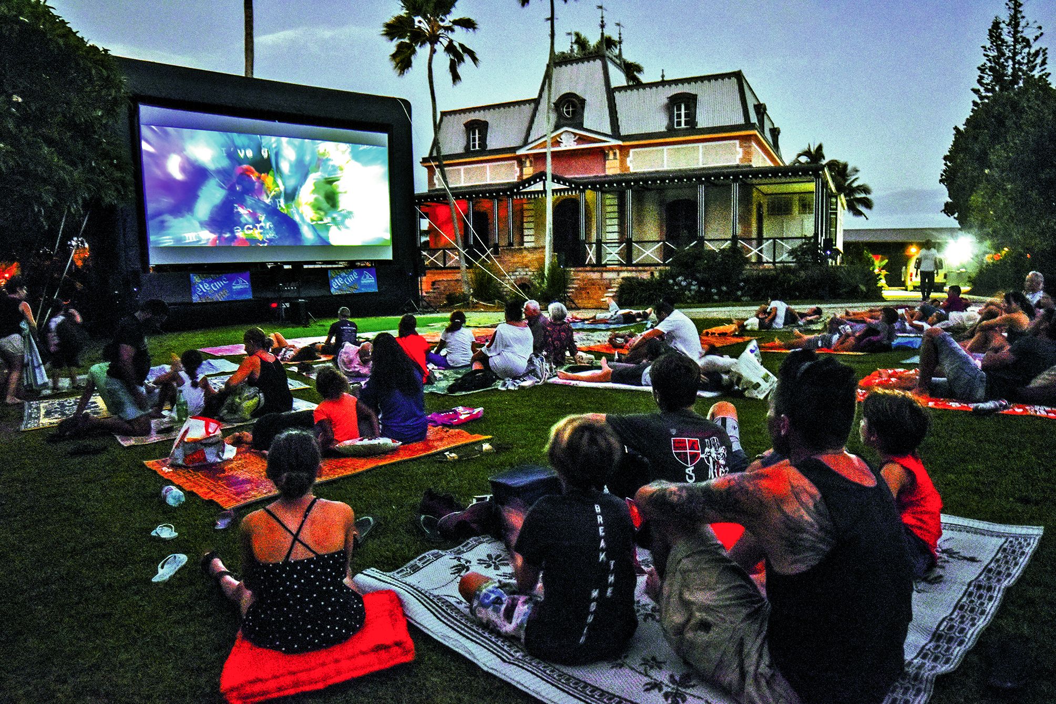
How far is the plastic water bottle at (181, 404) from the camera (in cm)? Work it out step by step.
Edges: (178, 389), (183, 423)
True size ≈ 34.0 cm
Size in the image = √((183 − 178)² + (423 − 389)²) = 34 px
Focal length ≈ 730 px
Distance = focal length × true size ÷ size in the image = 730 × 34.0 ÷ 34 = 730.0 cm
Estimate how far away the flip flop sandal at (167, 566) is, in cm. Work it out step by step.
Edges: (152, 582), (183, 553)
True size ≈ 21.8 cm
Size in the image = √((183 − 152)² + (582 − 553)²) = 42 px
Distance = focal length × true size ÷ size in the image = 730 × 21.8 ÷ 42 = 378.9 cm
